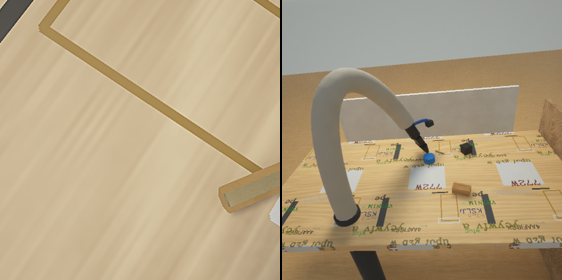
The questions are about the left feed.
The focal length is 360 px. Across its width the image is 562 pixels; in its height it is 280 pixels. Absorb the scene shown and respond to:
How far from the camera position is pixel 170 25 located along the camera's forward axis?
13.4 centimetres

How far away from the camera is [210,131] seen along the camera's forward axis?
128 mm

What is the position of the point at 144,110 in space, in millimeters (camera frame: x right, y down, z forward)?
(2, -10, 129)

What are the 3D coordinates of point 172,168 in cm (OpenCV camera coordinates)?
(1.1, 1.0, 12.5)

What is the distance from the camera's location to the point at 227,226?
0.12 metres

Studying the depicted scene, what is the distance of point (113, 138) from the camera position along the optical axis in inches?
4.99

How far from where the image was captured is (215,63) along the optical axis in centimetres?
13.3

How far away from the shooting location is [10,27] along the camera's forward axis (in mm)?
132

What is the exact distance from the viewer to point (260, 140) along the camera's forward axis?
128mm

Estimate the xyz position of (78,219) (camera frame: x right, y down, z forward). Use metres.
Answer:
(-0.021, 0.027, 0.122)

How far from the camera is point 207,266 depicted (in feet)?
0.39

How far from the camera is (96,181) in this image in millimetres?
124
